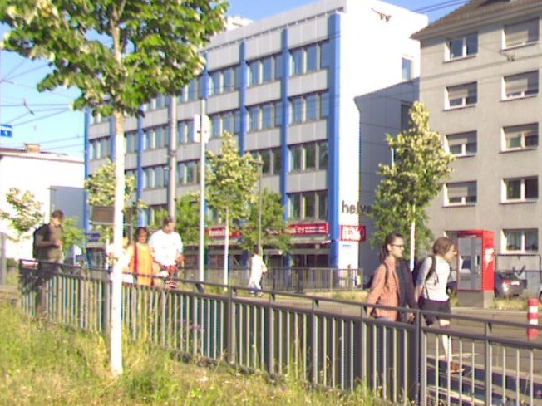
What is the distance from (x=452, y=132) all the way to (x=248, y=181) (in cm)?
1818

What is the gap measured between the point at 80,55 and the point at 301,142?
5024cm

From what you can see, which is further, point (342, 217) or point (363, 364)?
point (342, 217)

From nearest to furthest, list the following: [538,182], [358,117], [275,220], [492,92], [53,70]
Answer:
[53,70]
[538,182]
[492,92]
[275,220]
[358,117]

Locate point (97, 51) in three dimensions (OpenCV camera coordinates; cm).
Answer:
(-154, -134, 814)

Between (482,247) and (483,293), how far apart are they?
1.17 metres

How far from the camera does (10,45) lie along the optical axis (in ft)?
25.6

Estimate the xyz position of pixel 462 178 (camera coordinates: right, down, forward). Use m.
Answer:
(10.91, -1.39, 46.24)

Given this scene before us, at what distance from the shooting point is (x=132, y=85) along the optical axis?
848cm

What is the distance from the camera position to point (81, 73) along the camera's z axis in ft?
26.5

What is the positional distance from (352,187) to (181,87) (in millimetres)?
47648

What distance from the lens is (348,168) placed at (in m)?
55.7

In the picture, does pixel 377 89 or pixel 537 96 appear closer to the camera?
pixel 537 96

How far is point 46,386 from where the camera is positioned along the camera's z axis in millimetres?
8245

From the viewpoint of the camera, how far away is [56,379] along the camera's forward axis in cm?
897

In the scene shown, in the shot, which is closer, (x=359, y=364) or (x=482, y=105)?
(x=359, y=364)

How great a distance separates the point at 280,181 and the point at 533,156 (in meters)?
21.4

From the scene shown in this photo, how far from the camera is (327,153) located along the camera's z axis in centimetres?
5537

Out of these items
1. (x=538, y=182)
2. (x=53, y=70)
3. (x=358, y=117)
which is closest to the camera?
(x=53, y=70)

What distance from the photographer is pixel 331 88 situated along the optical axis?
55.5 metres

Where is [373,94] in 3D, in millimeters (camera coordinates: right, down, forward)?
(7157, -7338, 57494)

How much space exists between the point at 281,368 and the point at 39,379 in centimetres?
253

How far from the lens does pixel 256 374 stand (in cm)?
807
